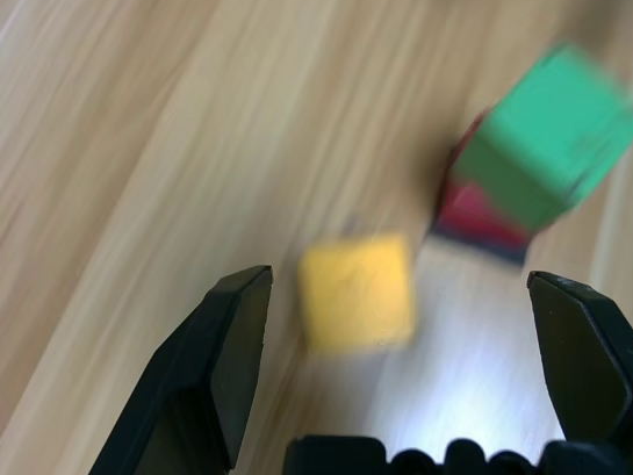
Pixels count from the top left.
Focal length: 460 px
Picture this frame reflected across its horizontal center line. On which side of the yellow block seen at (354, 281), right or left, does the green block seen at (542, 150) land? right
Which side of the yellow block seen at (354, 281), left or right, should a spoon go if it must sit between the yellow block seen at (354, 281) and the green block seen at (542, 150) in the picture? right
